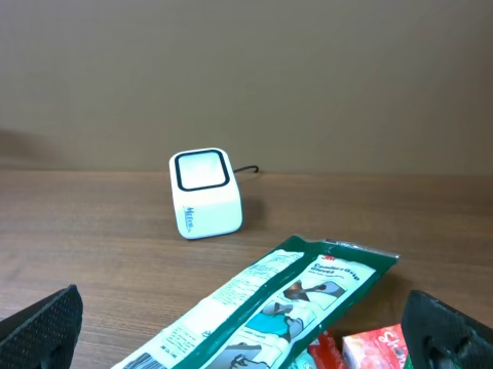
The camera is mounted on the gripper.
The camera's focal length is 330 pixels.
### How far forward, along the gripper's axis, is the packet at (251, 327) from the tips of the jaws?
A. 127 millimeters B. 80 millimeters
A

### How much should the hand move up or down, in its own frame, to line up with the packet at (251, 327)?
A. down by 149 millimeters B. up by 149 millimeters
A

